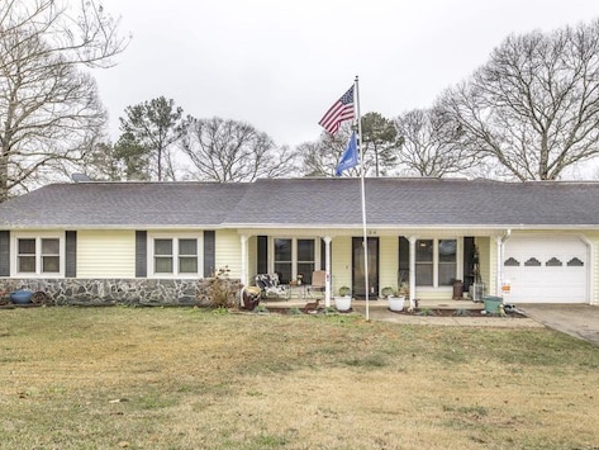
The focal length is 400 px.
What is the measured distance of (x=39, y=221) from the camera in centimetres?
1392

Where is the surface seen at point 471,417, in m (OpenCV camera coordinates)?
(1.93, 2.15, 4.31)

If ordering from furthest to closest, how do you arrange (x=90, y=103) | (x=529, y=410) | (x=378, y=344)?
(x=90, y=103) > (x=378, y=344) > (x=529, y=410)

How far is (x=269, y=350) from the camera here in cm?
775

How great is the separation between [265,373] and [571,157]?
81.0 ft

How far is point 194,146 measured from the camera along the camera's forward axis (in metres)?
34.0

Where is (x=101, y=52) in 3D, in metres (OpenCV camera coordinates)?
(-3.27, -2.86, 7.13)

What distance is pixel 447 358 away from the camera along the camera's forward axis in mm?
7165

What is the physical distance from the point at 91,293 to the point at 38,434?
11.0 m

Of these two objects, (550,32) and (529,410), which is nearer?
(529,410)

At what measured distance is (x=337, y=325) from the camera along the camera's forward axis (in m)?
10.1

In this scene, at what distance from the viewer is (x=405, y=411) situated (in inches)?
179

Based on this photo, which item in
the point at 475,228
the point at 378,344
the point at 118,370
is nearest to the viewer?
the point at 118,370

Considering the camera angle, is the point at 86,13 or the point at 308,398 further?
the point at 86,13

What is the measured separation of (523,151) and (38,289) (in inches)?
1028

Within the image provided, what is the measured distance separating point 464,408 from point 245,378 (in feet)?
10.2

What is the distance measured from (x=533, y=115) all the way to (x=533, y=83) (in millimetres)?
1888

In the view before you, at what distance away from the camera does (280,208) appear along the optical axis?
45.3 ft

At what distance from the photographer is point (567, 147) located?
75.8 feet

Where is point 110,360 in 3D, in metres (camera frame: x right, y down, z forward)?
(-3.21, 2.33, 7.13)

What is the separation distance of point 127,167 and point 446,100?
22.7 m

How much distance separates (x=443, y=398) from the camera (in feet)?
16.5

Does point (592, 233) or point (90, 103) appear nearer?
point (592, 233)
